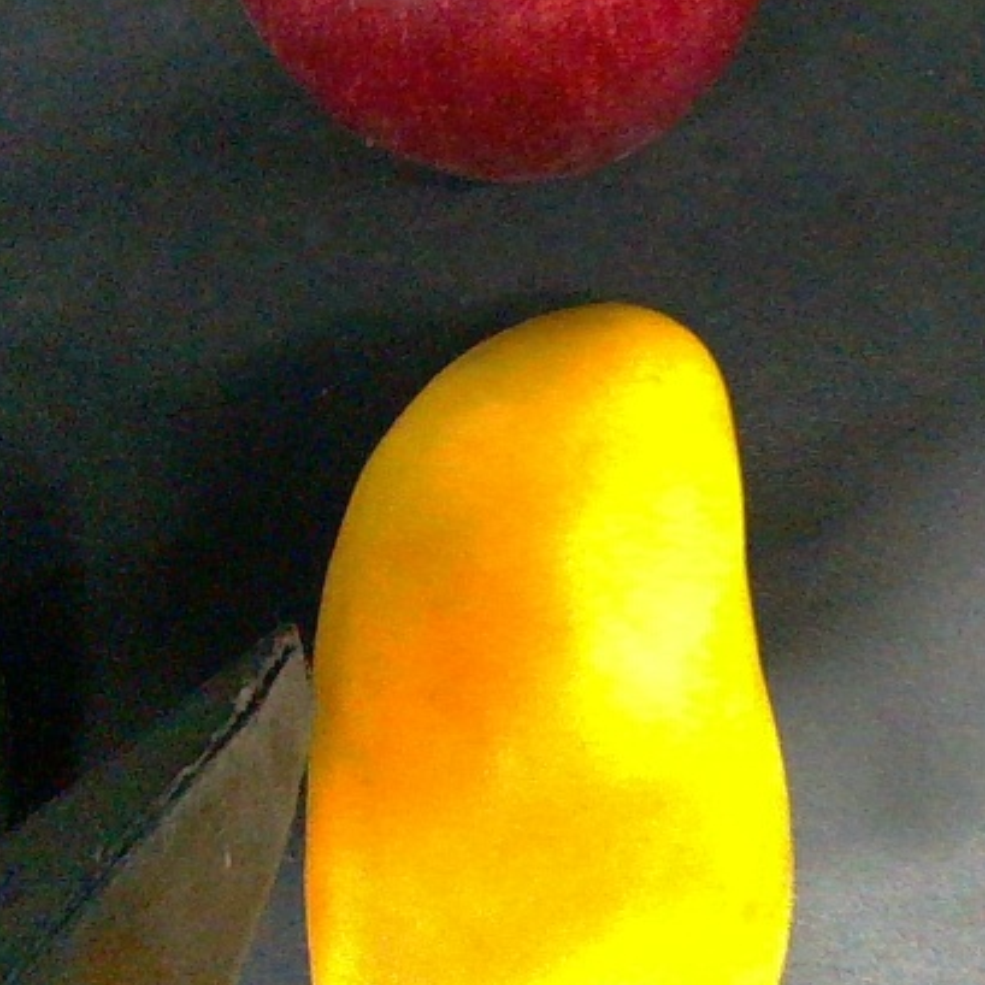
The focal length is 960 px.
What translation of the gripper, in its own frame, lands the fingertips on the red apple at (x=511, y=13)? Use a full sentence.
Measured from the fingertips in the gripper's frame, the red apple at (x=511, y=13) lies 2.0 cm left, 5.5 cm up and 5.7 cm forward.

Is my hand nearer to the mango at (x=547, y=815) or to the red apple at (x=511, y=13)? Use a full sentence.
Checking the mango at (x=547, y=815) against the red apple at (x=511, y=13), the one nearer my gripper is the mango.

